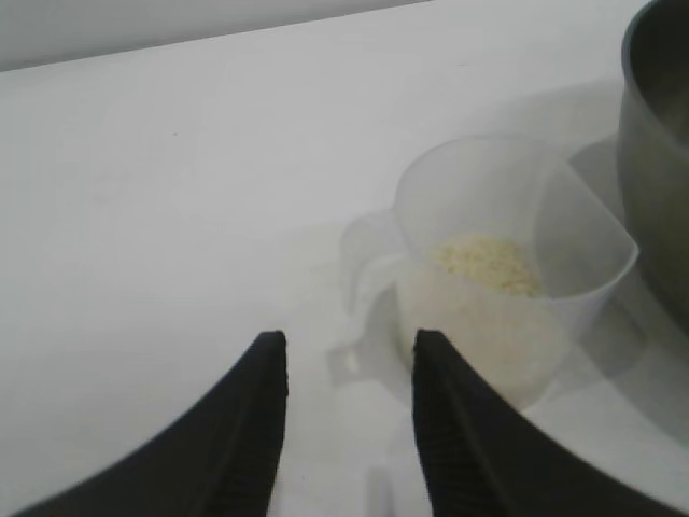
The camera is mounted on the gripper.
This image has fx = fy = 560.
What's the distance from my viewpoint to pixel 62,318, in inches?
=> Close to 9.1 in.
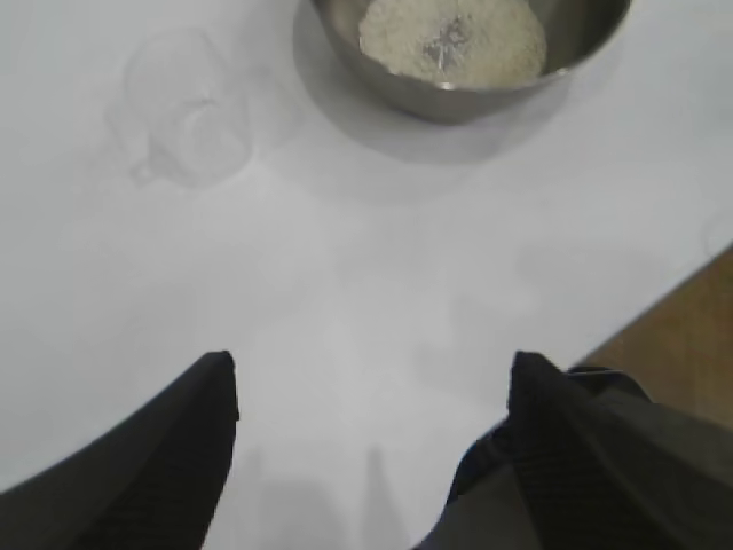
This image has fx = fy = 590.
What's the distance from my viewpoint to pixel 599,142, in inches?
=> Close to 16.7 in.
